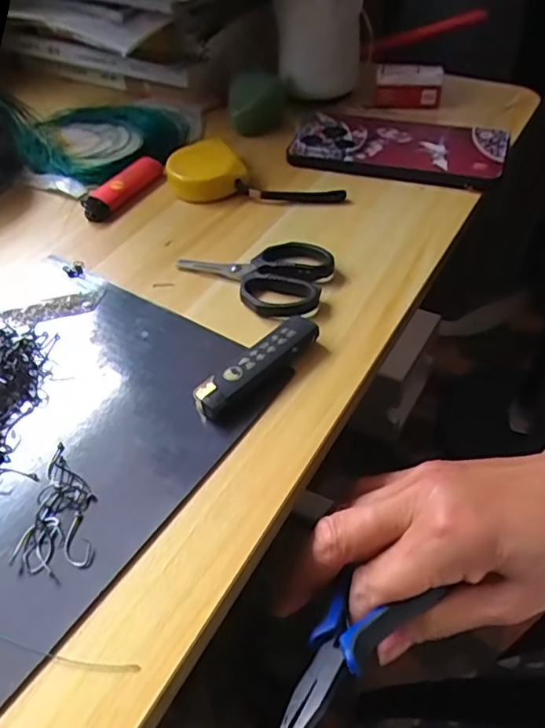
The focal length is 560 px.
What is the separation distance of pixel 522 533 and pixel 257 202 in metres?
0.288

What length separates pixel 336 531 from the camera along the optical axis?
0.249 meters

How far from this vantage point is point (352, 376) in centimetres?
30.0

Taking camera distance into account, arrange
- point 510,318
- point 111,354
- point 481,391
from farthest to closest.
1. point 510,318
2. point 481,391
3. point 111,354

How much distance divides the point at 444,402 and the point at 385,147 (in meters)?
0.953

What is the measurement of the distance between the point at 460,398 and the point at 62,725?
1.229 metres

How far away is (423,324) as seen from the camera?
46.65 inches

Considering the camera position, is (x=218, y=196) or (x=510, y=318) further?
(x=510, y=318)

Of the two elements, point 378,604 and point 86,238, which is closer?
point 378,604

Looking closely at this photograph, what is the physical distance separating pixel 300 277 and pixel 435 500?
0.530ft

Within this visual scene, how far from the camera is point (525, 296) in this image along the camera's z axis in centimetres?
135.4

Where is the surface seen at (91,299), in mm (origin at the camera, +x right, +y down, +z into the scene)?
(-112, -40, 348)

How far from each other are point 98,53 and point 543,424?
1148 millimetres

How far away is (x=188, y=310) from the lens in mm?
340

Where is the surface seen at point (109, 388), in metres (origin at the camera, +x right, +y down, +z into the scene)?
(-0.086, 0.013, 0.297)

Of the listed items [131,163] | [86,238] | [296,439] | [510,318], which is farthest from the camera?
[510,318]

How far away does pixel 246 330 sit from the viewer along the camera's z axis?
1.061 feet

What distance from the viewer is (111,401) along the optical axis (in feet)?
0.956

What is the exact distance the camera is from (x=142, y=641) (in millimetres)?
212

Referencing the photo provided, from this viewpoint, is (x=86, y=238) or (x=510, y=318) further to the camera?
(x=510, y=318)

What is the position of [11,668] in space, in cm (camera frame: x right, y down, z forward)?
(-9.7, 11.3, 20.7)

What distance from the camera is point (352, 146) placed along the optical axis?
440 mm

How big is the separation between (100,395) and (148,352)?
3.6cm
